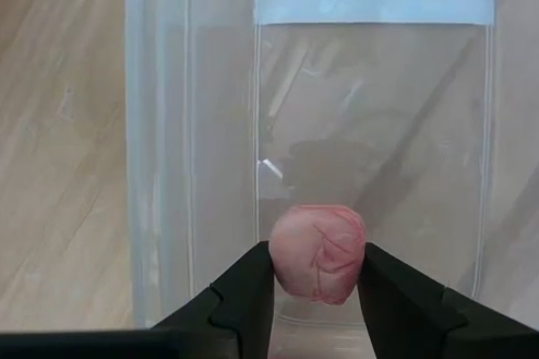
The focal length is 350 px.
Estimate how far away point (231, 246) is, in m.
0.129
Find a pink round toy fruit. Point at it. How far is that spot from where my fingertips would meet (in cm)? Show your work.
Where the fingertips would meet: pixel (319, 261), depth ≈ 11.0 cm
Pink round toy fruit: pixel (319, 232), depth ≈ 9.1 cm
Forward = object depth − fingertip depth = 9.1 − 11.0 = -1.9 cm
Right of the fingertips ≈ -0.2 cm
Down from the fingertips ≈ -1.1 cm
Straight-line distance = √(forward² + right² + down²) = √((-1.9)² + (-0.2)² + (-1.1)²) = 2.2 cm
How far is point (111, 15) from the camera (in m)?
0.127
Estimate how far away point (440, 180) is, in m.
0.123
